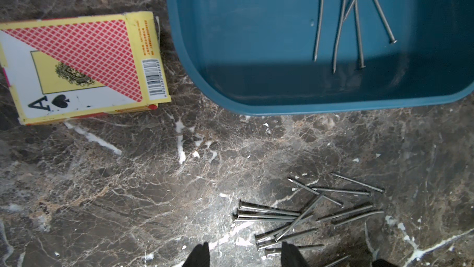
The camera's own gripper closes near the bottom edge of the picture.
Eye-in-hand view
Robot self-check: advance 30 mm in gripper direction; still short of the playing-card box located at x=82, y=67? yep
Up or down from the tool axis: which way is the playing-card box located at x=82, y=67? up
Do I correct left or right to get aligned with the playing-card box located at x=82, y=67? left
